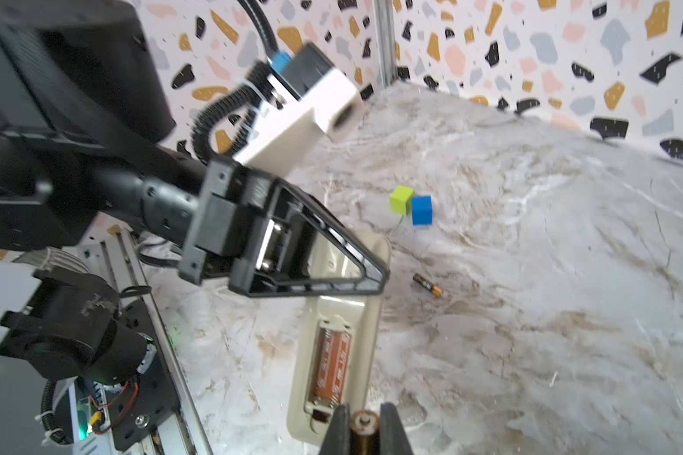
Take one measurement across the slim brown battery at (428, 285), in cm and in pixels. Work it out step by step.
True size: about 4.3 cm
Edge pixels: (414, 275), (441, 295)
Apparent size = sqrt((441 - 414)^2 + (295 - 275)^2) = 34 px
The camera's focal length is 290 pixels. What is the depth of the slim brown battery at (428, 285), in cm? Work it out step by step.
Depth = focal length * true size / apparent size = 290 * 4.3 / 34 = 36.7 cm
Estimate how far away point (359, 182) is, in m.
0.55
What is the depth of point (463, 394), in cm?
30.7
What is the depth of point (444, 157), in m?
0.55
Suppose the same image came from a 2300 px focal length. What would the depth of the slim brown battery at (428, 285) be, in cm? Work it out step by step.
Depth = focal length * true size / apparent size = 2300 * 4.3 / 34 = 290.9 cm
